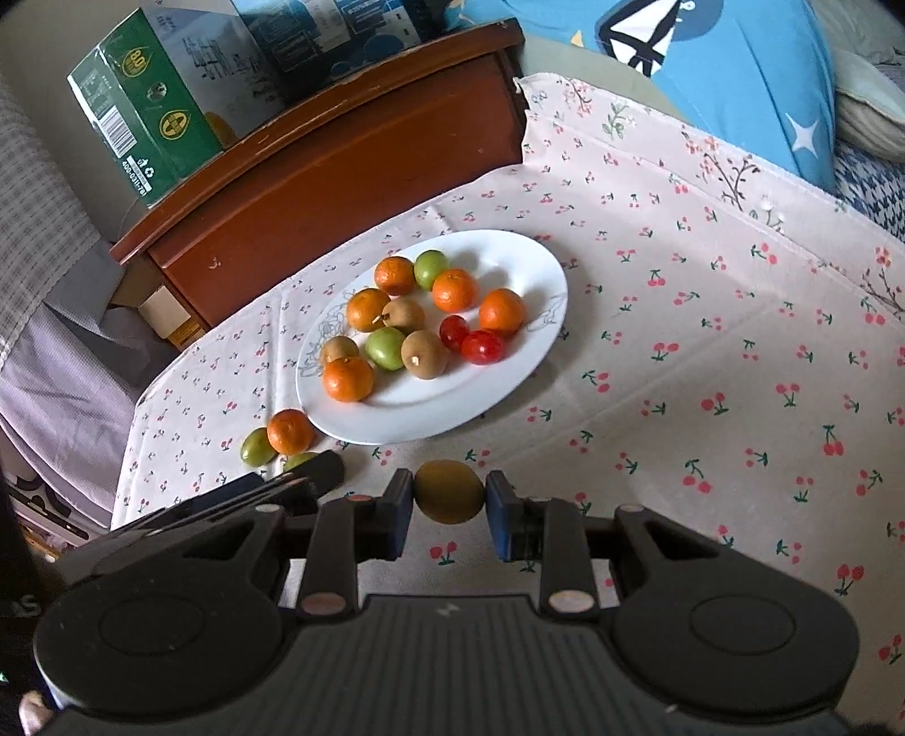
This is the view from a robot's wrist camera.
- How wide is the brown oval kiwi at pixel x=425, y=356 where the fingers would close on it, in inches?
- approx. 1.0 in
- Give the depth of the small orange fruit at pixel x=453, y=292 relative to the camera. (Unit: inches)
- approx. 11.0 in
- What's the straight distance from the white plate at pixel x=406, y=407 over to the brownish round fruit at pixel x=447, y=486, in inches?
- approx. 4.7 in
